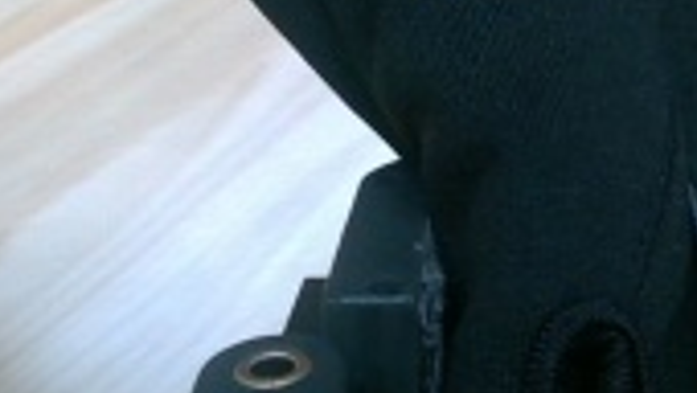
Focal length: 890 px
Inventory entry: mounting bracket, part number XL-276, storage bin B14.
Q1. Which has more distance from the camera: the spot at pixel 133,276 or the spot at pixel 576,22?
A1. The spot at pixel 133,276

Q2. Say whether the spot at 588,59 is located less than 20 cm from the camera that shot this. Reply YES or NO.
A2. YES

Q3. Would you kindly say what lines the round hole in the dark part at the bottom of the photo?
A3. It is lined with a metal-looking ring, like an eyelet or bushing.

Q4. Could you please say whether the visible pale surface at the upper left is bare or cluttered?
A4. The visible part of the pale surface is bare.

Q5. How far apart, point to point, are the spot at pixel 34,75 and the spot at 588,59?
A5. About 25 cm

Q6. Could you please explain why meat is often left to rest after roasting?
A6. Resting helps the meat keep more of its juices when it is carved.

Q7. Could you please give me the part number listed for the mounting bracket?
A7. The part number listed for the mounting bracket is XL-276.

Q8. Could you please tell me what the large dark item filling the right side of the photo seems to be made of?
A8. It seems to be made of woven or knitted fabric.

